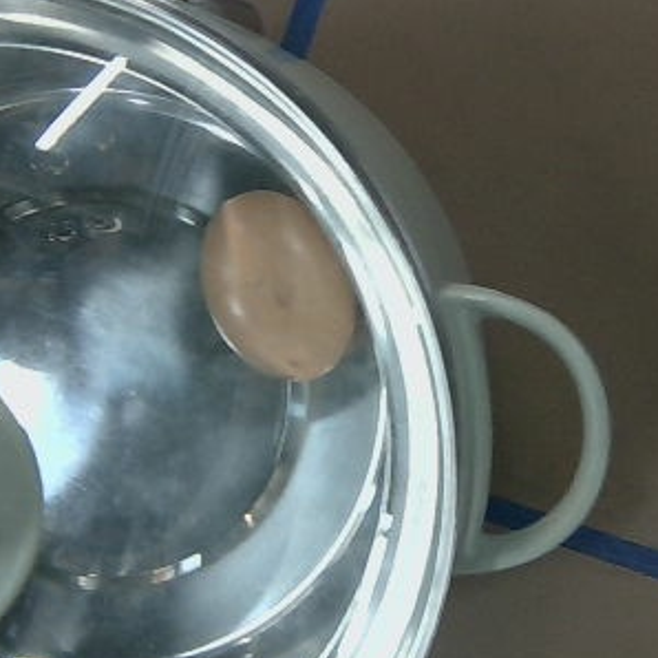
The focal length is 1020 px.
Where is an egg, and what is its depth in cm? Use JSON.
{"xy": [279, 296], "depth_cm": 29.4}
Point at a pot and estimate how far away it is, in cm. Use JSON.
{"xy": [5, 131], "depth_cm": 29.0}
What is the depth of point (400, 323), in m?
0.244
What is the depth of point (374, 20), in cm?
36.6
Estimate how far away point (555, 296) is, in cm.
37.3
